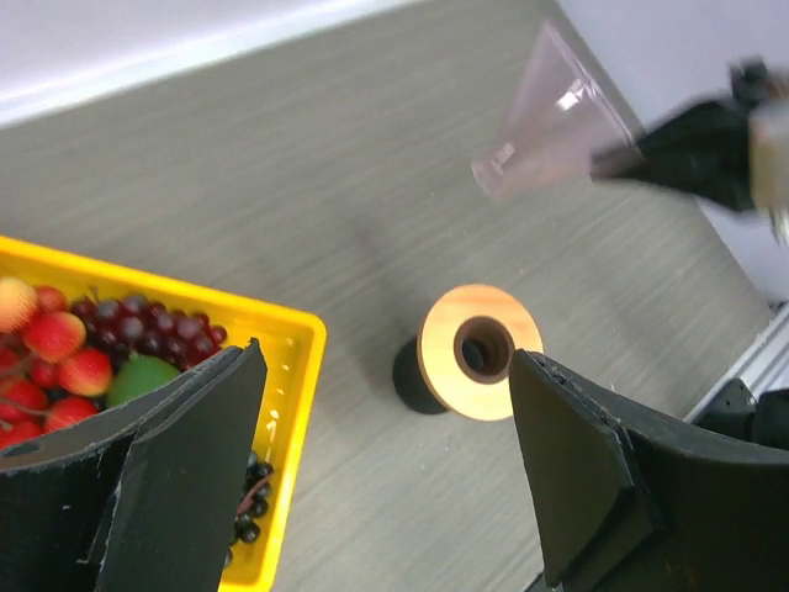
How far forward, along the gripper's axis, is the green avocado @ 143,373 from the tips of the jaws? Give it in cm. 11.9 cm
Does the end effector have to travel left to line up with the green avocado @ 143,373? yes
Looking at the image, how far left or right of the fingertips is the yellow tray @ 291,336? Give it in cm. left: 10.2 cm
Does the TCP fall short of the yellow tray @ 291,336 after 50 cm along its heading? no
